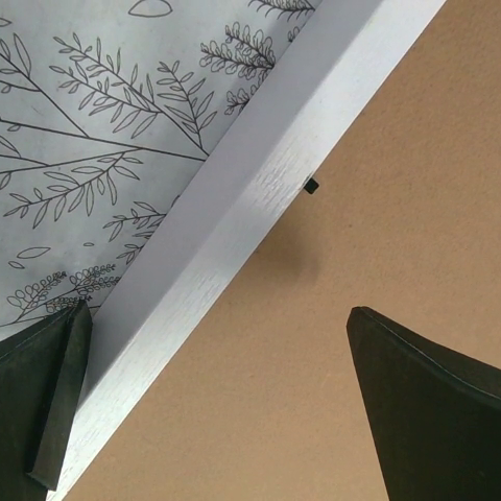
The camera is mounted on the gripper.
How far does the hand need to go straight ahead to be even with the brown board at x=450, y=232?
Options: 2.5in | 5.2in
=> 2.5in
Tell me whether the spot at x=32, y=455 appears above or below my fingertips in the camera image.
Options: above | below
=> below
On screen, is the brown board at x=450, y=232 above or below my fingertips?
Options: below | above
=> above
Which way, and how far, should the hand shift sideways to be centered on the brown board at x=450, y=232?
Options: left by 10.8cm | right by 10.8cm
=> right by 10.8cm
